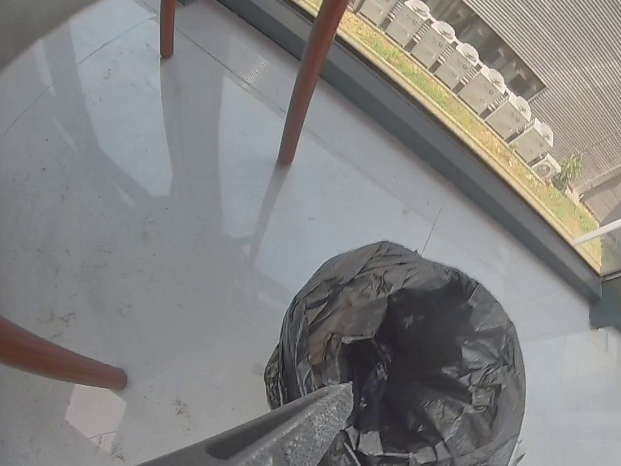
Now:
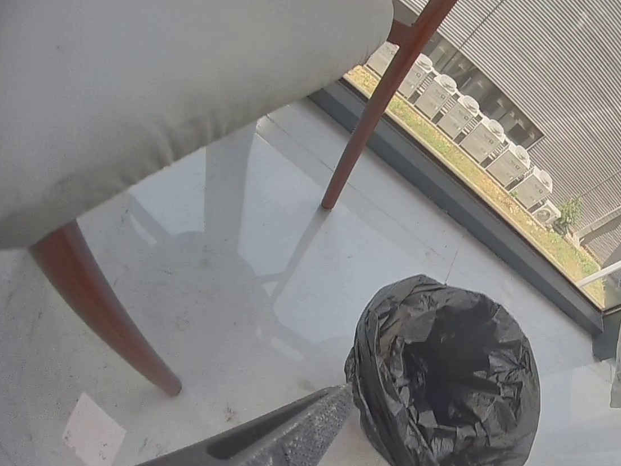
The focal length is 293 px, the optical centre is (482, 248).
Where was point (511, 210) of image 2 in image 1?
[510, 163]
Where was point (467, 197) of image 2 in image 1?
[453, 148]
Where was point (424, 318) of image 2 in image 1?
[372, 307]
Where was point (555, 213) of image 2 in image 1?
[555, 168]
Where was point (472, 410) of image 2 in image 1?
[435, 424]
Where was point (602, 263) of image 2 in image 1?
[601, 220]
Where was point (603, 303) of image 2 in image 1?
[601, 267]
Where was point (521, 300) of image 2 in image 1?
[513, 264]
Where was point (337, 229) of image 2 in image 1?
[298, 187]
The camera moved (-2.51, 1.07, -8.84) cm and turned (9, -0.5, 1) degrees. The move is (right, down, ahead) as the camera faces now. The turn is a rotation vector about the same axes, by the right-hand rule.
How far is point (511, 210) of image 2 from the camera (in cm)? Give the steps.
In image 1: (510, 163)
Lens distortion: small
Without the rotation = (510, 163) rotated by (-9, 0.5, -1) degrees = (511, 211)
Shift in y = 211 − 210 = 1 px, too small to triangulate
Estimated depth ≈ 85.2 cm
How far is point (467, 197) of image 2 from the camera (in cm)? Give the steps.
In image 1: (453, 148)
Lens distortion: small
Without the rotation = (453, 148) rotated by (-9, 0.5, -1) degrees = (455, 198)
Shift in x = 455 − 467 = -12 px
Pixels from centre = 455 − 482 = -27 px
Depth = (focal length × move right − pixels from centre × move ahead) / shift = (293 × (-2.51) − (-27) × (-8.84)) / (-12) = (-735.43 − 238.68) / (-12) = -974.11 / (-12) = 81.2 cm
